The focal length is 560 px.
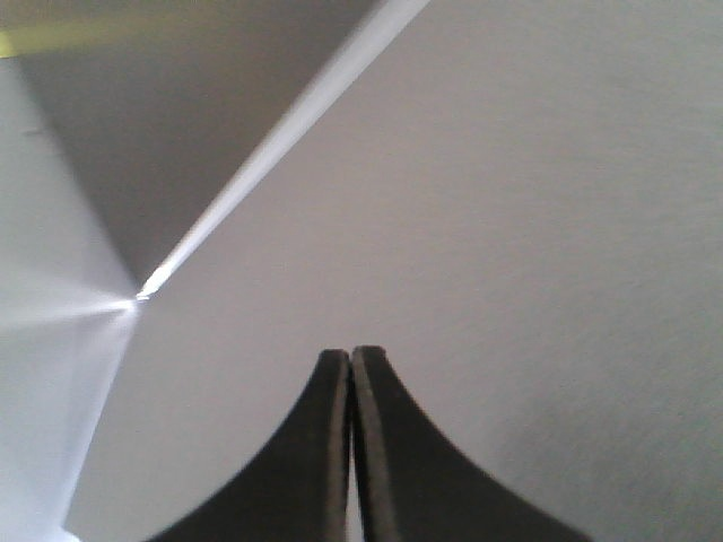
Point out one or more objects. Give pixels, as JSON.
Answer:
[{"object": "tall dark-grey door", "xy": [209, 107]}]

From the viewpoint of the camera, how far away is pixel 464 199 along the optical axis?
380 mm

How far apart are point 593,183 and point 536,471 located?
0.155 meters

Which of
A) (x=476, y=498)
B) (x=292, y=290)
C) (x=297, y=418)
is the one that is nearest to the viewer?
(x=476, y=498)

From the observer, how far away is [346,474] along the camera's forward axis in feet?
0.267

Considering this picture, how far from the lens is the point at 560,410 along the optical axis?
0.882 feet

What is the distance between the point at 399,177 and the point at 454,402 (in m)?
0.202

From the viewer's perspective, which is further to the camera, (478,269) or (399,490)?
(478,269)

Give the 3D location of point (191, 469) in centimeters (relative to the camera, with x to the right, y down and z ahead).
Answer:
(-14.1, 20.6, 51.2)

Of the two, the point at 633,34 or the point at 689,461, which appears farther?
the point at 633,34

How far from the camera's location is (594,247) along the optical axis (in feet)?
0.956

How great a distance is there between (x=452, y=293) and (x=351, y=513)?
0.858ft

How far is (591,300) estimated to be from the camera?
0.281 m

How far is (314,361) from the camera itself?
0.436 meters

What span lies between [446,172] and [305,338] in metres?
0.178

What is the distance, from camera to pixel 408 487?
6.7cm

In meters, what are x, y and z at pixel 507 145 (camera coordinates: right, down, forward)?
(0.107, -0.066, 0.370)

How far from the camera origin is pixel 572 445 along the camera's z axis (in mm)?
259
